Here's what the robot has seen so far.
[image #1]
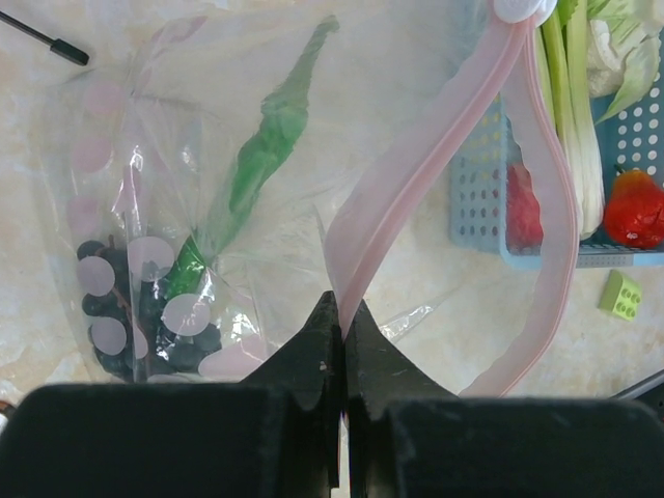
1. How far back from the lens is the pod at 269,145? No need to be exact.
roughly 36 cm
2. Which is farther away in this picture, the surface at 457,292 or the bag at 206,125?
the surface at 457,292
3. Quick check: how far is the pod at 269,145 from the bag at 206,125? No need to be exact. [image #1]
roughly 5 cm
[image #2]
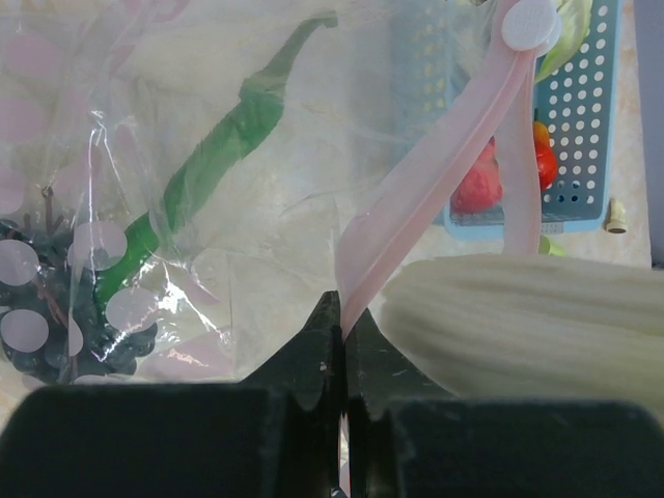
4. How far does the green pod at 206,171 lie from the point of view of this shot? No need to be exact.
roughly 34 cm
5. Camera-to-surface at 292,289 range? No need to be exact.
roughly 38 cm
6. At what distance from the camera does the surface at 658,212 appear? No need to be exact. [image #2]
roughly 67 cm
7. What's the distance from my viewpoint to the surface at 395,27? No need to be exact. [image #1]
roughly 39 cm
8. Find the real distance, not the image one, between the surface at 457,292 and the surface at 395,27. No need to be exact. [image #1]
roughly 25 cm
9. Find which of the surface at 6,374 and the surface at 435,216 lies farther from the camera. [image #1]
the surface at 435,216
